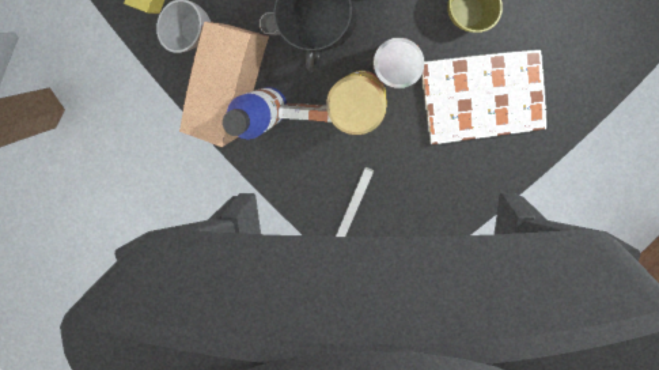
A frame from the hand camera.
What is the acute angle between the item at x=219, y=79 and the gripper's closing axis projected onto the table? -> 71 degrees
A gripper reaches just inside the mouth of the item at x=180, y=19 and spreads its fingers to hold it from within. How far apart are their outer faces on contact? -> 69 mm
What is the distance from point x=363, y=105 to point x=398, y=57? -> 65 mm
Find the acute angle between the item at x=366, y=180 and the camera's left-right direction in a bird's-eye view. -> 70 degrees
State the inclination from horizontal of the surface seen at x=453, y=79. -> 0 degrees
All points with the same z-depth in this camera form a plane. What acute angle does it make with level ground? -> 22 degrees
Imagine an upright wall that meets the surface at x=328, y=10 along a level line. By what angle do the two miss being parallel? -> 90 degrees
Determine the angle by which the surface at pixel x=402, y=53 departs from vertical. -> 90 degrees
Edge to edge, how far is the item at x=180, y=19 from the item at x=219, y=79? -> 14 mm
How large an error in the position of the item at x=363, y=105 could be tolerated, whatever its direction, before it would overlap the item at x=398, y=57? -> 6 mm
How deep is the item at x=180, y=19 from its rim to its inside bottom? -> 52 mm
